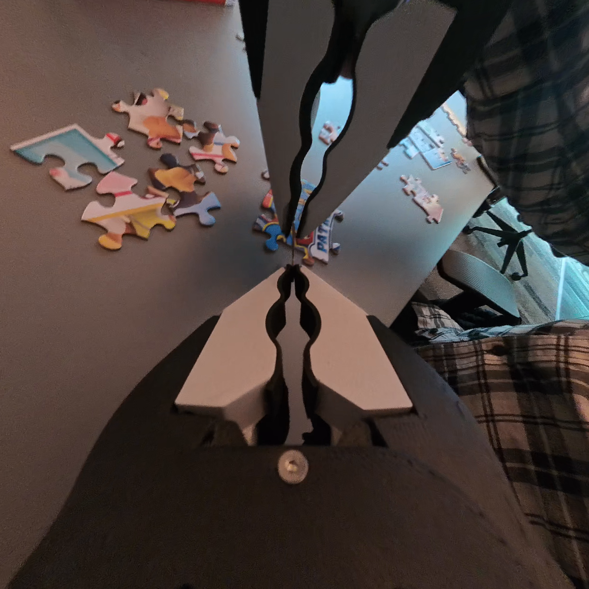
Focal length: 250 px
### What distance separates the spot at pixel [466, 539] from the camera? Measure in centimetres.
It's roughly 4.0 centimetres from the lens.

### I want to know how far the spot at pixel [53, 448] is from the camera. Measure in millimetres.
It's 100 millimetres away.

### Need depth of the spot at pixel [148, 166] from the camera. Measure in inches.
The spot at pixel [148, 166] sits about 6.5 inches away.

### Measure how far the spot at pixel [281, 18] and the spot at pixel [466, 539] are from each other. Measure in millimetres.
I get 150 millimetres.

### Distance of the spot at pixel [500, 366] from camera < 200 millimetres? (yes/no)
No

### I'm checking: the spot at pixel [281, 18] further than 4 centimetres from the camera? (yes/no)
Yes

